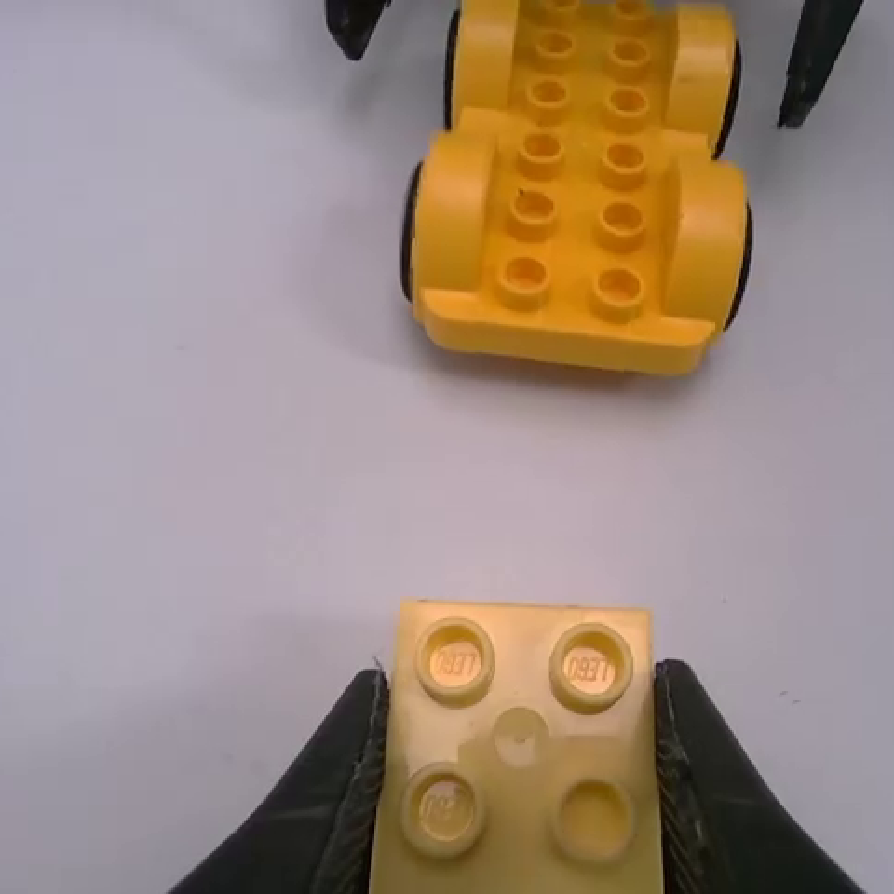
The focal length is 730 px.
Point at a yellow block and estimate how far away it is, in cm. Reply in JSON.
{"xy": [468, 796], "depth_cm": 6.3}
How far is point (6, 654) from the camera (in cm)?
11.4
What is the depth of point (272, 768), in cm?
10.8
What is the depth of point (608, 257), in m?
0.129
